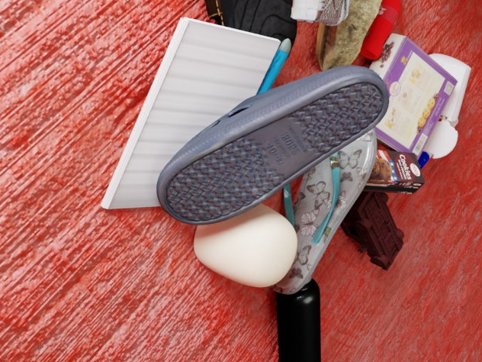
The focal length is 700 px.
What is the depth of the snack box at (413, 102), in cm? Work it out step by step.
Edge pixels: (426, 53), (378, 139)
Physical span across the line of sight ~ 14.4 cm
Apparent span = sqrt((426 - 378)**2 + (139 - 53)**2) = 98 px
Depth = focal length * physical span / apparent span = 700 * 14.4 / 98 = 102.9 cm
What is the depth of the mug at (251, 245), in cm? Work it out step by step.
Edge pixels: (193, 244), (297, 244)
Physical span across the line of sight ~ 12.4 cm
Apparent span = 297 - 193 = 104 px
Depth = focal length * physical span / apparent span = 700 * 12.4 / 104 = 83.5 cm
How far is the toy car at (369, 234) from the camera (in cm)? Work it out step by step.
Edge pixels: (354, 203), (400, 250)
Physical span across the line of sight ~ 10.0 cm
Apparent span = sqrt((400 - 354)**2 + (250 - 203)**2) = 66 px
Depth = focal length * physical span / apparent span = 700 * 10.0 / 66 = 106.1 cm
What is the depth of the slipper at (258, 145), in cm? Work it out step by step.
Edge pixels: (164, 210), (373, 72)
Physical span across the line of sight ~ 26.4 cm
Apparent span = sqrt((373 - 164)**2 + (210 - 72)**2) = 250 px
Depth = focal length * physical span / apparent span = 700 * 26.4 / 250 = 73.9 cm
